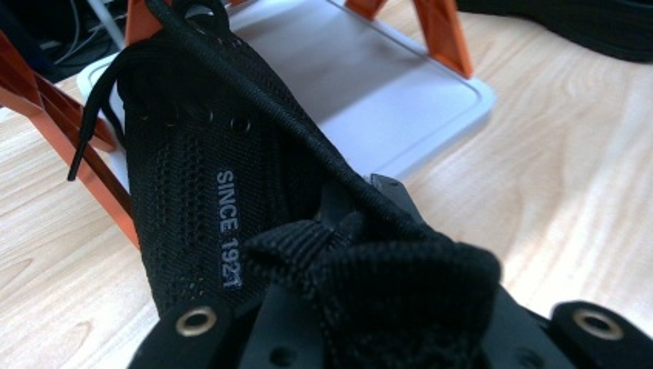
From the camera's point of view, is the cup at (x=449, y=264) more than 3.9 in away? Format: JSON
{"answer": null}
Find a black knit sneaker. Give the pixel, then the depth in inches. Format: JSON
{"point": [222, 200], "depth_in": 5}
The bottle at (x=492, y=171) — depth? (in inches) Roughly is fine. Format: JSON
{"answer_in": null}
